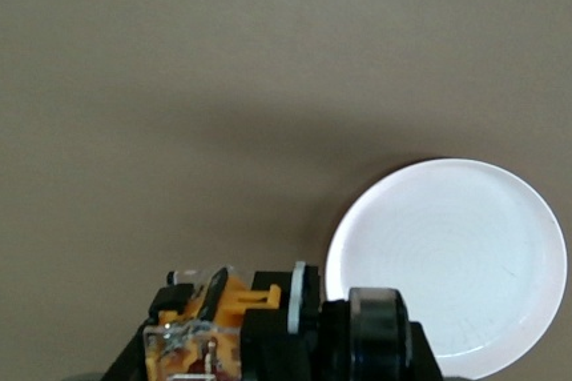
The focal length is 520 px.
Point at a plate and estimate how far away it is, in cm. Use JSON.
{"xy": [466, 256], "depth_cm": 40.7}
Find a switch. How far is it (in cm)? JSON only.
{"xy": [272, 356], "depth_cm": 12.5}
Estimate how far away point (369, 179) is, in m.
0.398
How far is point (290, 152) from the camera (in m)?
0.393
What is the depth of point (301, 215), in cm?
40.3
